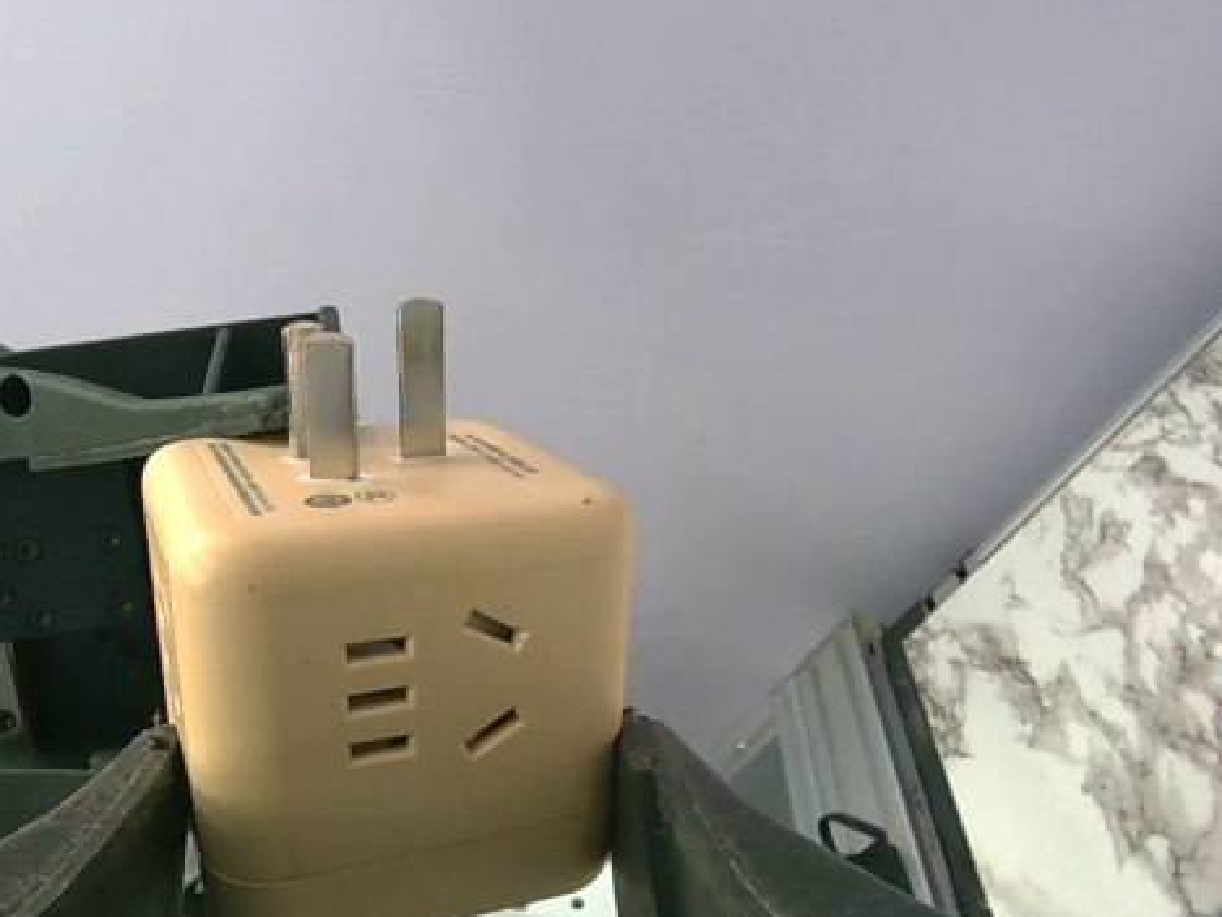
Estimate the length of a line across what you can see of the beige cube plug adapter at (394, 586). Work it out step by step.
Real size: about 7.5 cm
Opposite edges: (344, 336), (461, 915)
Size in the image = sqrt((461 - 344)^2 + (915 - 336)^2) = 591 px
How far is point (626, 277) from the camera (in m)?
0.598
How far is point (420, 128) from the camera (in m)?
0.559
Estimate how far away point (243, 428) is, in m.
0.150
